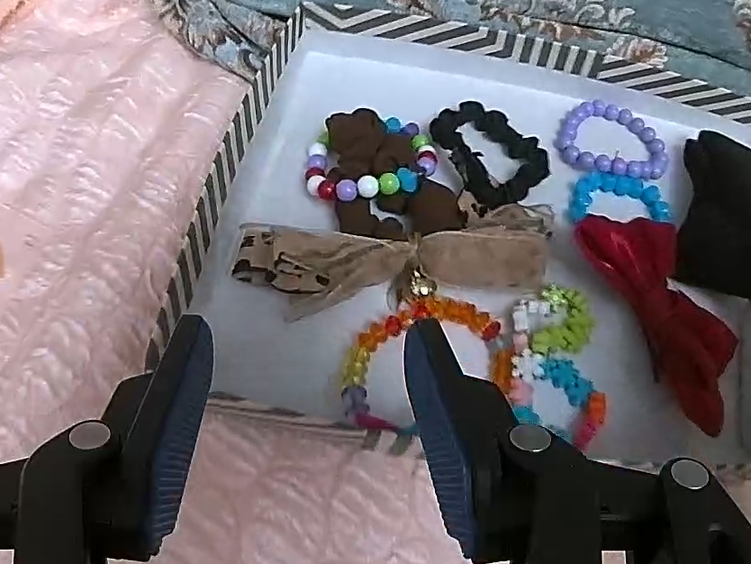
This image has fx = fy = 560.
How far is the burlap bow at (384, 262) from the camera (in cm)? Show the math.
Actual span ≈ 13.3 cm
Opposite edges: (233, 274), (546, 251)
Span in pixels = sqrt((546 - 233)^2 + (274 - 251)^2) = 314 px
Depth = focal length * actual span / span in pixels = 560 * 13.3 / 314 = 23.7 cm
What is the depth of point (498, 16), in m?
0.33
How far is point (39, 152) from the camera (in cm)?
29.6
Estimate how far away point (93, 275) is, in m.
0.22
